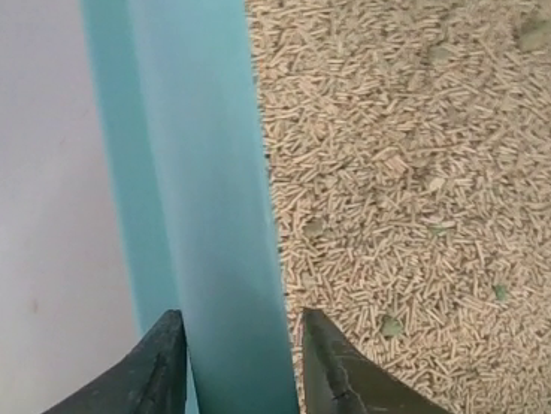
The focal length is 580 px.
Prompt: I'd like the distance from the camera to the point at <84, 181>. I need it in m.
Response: 0.243m

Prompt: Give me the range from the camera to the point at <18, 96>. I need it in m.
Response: 0.241m

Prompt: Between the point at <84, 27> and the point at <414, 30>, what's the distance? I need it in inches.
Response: 5.4in

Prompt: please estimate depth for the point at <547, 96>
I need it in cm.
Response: 25.1cm

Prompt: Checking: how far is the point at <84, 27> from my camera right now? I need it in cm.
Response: 24.3cm

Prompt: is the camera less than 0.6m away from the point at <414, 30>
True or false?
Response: True

